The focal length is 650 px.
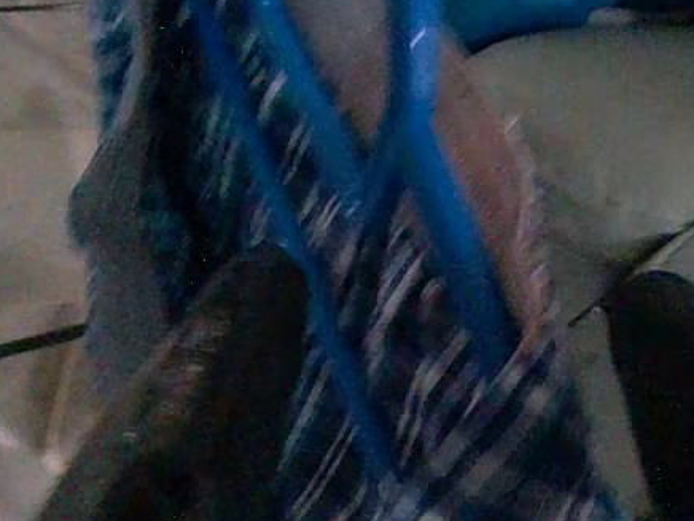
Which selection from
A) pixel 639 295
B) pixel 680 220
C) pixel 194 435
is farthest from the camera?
pixel 680 220

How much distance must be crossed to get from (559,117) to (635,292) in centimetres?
38.2

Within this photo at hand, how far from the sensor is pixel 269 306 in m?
0.084

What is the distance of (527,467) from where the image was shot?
0.347ft

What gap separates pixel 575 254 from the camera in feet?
1.477

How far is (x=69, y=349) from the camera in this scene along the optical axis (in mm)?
836

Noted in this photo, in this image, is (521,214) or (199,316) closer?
(199,316)

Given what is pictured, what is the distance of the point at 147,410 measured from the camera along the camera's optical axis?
63 millimetres

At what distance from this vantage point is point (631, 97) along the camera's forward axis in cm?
45.1

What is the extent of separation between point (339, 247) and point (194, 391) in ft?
0.318

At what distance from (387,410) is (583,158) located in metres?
0.340

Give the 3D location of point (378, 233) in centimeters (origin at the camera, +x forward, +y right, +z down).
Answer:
(14.2, 0.7, -0.6)

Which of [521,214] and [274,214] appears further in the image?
[274,214]

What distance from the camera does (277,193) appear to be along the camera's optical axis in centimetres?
19.4

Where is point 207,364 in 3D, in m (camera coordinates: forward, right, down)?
(0.069, -0.014, 0.011)

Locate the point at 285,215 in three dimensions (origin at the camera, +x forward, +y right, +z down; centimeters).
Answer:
(18.9, -1.7, -1.3)

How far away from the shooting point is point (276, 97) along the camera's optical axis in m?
0.193

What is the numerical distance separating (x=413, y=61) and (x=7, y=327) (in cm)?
85.6

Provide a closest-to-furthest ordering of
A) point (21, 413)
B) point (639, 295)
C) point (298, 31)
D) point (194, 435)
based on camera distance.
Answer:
1. point (194, 435)
2. point (639, 295)
3. point (298, 31)
4. point (21, 413)

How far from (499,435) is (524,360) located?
1.4cm

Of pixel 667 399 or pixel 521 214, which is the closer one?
pixel 667 399

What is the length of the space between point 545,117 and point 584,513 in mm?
391

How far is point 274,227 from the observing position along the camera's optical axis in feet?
0.641
